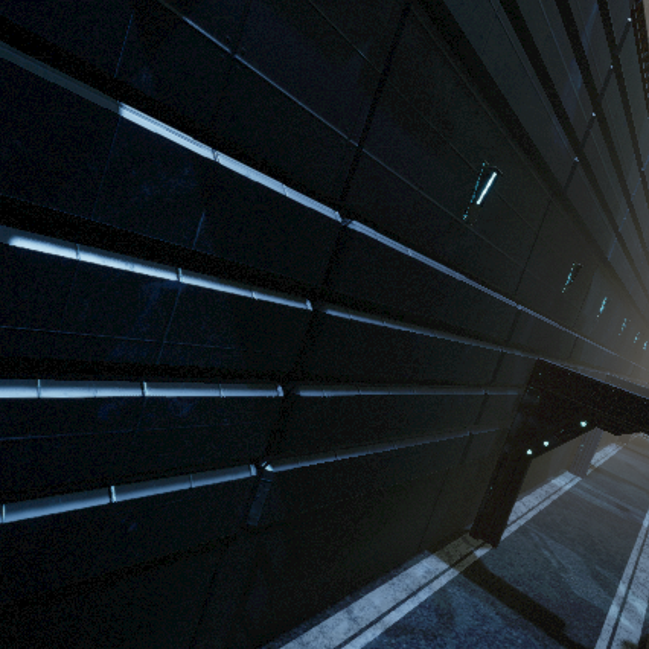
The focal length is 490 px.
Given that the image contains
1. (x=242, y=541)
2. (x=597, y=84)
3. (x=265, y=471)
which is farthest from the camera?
(x=597, y=84)

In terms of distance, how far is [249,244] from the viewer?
4.23m

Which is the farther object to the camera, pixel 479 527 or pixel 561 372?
pixel 479 527

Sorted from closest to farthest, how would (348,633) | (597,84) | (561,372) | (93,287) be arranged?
(93,287) → (348,633) → (597,84) → (561,372)

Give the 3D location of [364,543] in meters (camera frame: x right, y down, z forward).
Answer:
(0.73, 3.79, 8.36)

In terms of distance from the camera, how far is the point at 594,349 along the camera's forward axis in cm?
1702

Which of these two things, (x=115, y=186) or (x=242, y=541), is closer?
(x=115, y=186)

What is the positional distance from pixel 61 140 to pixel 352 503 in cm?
628

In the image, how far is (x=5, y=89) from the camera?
277cm

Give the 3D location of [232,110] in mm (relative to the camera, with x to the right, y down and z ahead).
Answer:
(-705, -1685, 3960)

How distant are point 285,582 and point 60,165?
6031 mm

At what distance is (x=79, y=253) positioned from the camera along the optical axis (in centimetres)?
333

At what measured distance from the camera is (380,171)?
5470 millimetres

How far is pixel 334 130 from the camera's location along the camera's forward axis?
4.78 metres

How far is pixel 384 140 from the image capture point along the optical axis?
536cm

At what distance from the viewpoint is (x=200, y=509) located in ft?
15.9

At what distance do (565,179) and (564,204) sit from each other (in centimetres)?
91

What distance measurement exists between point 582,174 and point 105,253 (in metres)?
9.80

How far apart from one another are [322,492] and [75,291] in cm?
420

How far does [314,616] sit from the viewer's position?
787cm

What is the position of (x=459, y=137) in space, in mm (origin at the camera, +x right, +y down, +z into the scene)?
(1825, -2493, 6406)

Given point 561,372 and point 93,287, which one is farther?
point 561,372

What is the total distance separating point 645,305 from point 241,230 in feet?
83.2
